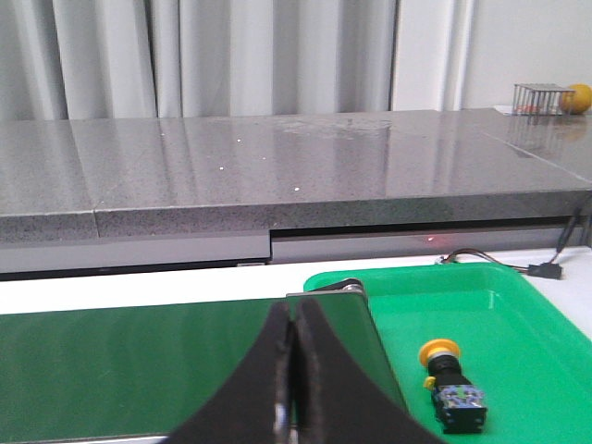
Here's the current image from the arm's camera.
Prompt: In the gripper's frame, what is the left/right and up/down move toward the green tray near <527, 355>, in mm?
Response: Right 227 mm and down 223 mm.

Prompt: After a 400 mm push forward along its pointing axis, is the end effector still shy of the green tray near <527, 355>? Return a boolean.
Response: False

